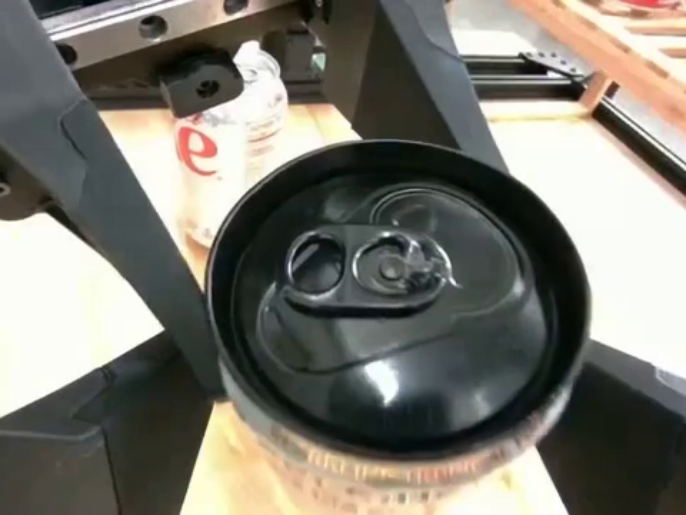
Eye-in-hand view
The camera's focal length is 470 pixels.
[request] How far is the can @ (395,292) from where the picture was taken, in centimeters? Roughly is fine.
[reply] Approximately 7 centimetres.
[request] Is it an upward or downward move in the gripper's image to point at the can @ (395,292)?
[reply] Up.
